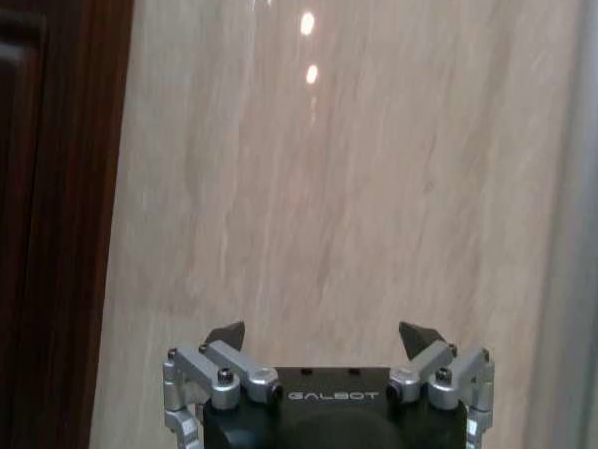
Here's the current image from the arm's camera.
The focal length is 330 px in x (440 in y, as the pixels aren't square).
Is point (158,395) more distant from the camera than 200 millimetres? yes
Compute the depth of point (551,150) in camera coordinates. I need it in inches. about 14.4 inches
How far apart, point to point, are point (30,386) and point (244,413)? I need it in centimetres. about 57.1 centimetres
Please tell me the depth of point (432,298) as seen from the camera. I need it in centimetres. about 37.5 centimetres
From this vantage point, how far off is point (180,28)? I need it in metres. about 0.383 metres
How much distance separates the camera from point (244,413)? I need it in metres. about 0.121 metres
